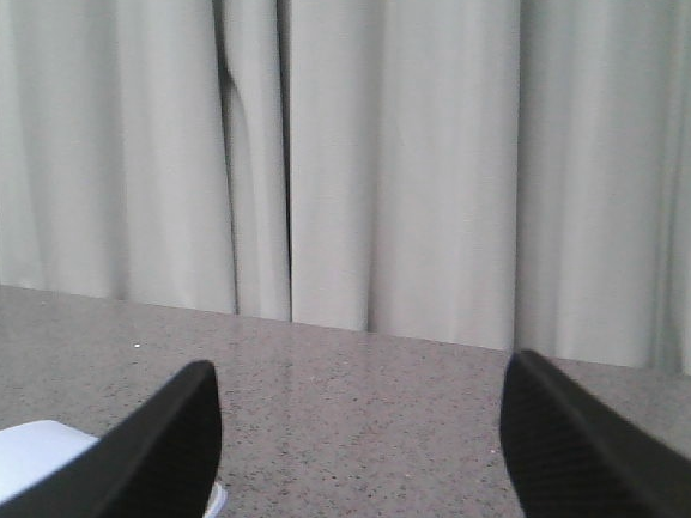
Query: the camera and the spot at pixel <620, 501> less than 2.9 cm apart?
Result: no
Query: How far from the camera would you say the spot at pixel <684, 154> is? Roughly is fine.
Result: 58 cm
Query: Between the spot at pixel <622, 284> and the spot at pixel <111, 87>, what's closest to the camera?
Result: the spot at pixel <622, 284>
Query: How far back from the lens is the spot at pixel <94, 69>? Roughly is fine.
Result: 74 cm
